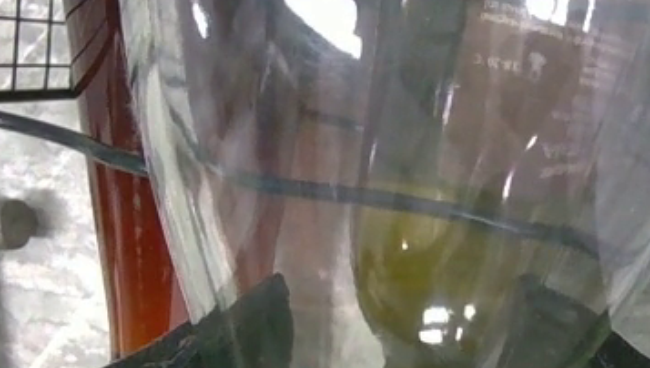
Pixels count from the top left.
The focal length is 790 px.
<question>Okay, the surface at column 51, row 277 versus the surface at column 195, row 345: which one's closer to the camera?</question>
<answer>the surface at column 195, row 345</answer>
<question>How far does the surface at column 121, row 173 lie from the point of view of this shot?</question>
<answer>about 8.5 in</answer>
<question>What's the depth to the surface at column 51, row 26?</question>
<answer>about 11.2 in</answer>
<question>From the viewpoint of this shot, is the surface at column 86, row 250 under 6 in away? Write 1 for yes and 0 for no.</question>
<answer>0</answer>
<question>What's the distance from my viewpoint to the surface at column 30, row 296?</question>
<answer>about 12.0 in</answer>
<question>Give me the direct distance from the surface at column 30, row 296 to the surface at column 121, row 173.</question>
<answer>about 4.4 in</answer>
